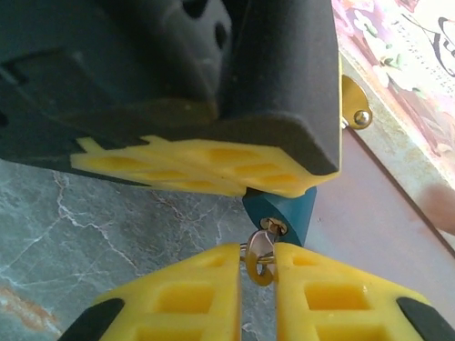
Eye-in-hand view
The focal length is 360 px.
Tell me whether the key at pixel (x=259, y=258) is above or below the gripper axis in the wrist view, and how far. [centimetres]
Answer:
0.3 cm up
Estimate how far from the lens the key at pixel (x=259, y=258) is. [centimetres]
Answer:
Roughly 9.0 cm
